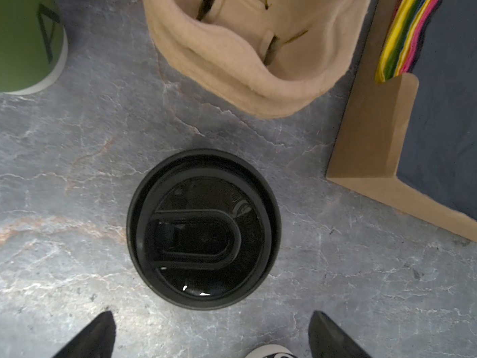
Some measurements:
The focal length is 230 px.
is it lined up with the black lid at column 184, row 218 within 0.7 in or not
No.
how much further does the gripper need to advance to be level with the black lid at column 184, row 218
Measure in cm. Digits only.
3.7
